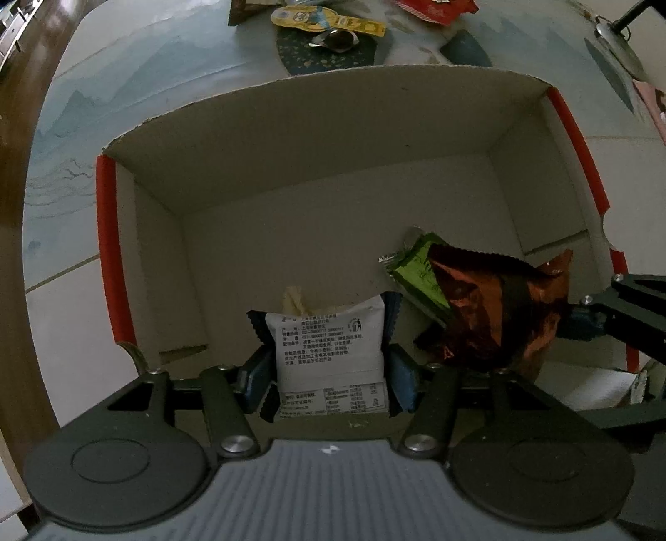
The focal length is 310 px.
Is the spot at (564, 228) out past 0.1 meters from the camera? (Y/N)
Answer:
Y
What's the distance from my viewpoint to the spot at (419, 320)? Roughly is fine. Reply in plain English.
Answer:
The camera sees the spot at (419, 320) at a depth of 0.22 meters.
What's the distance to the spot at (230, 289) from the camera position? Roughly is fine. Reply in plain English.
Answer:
In camera coordinates, the spot at (230, 289) has a depth of 0.21 meters.
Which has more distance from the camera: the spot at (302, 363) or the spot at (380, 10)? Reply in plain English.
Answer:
Ranking the spot at (380, 10) and the spot at (302, 363) by depth, the farther comes out as the spot at (380, 10).
